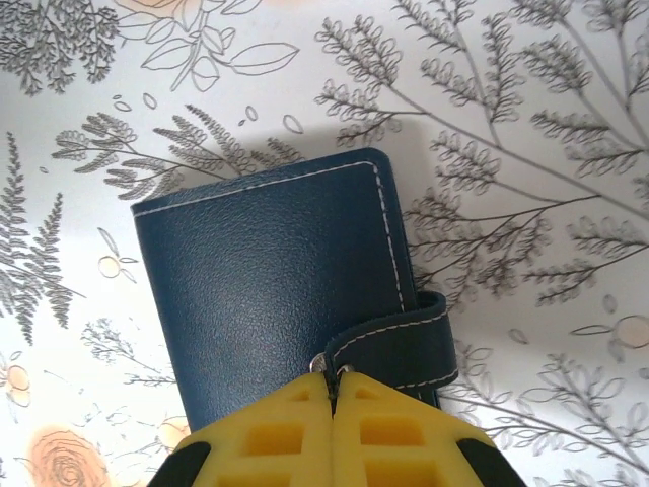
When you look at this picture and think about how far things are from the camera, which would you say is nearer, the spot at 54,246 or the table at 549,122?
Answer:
The table at 549,122
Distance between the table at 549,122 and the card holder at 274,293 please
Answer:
About 0.082 m
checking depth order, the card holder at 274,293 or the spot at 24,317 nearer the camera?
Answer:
The card holder at 274,293
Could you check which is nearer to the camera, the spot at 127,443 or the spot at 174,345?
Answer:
The spot at 174,345
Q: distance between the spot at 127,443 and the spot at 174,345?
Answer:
About 0.065 m
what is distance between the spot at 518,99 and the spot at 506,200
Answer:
About 0.025 m
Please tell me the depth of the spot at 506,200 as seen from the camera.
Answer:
About 0.104 m
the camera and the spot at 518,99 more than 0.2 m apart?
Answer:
No
